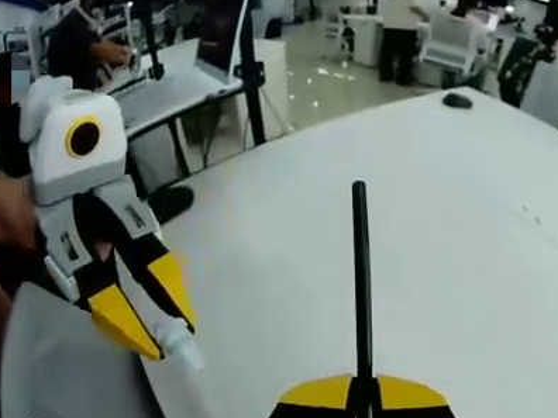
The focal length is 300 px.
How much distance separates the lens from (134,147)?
1508 mm

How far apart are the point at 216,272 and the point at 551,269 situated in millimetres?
485

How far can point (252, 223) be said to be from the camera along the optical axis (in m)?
0.454

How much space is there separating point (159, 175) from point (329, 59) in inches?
134.63

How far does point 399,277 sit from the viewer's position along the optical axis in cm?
33.9

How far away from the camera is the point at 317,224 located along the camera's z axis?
0.433 meters

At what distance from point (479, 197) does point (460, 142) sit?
20.9 centimetres

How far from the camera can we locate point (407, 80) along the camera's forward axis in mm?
3020

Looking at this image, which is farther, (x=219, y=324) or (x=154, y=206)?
(x=154, y=206)

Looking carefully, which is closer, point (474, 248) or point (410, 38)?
point (474, 248)

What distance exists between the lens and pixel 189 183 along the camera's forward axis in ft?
1.855

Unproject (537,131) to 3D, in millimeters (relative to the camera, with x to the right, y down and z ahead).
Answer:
(742, -258, 619)

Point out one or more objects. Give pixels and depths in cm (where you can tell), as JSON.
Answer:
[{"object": "gland", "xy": [179, 342], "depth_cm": 14.0}, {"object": "thin black cable", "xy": [361, 275]}]

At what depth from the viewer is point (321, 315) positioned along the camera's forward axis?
319mm

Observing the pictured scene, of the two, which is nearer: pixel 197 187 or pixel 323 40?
pixel 197 187

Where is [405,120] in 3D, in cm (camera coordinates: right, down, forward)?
(30.6, -23.0, 68.1)

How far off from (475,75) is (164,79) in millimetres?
3007

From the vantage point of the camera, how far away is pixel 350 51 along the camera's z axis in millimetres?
3823
